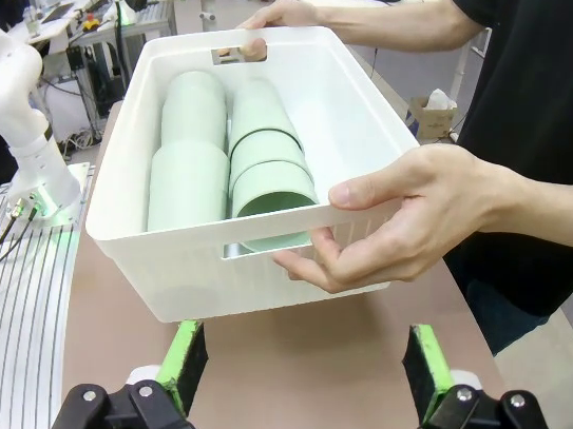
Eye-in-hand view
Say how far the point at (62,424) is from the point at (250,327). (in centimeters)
Around 44.7 cm
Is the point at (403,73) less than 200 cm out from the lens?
No
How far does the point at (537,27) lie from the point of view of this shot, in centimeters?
Around 36.4 cm
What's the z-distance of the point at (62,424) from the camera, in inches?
Around 2.9 in
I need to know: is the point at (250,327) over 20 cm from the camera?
Yes
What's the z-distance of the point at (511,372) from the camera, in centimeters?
Around 130.6 cm
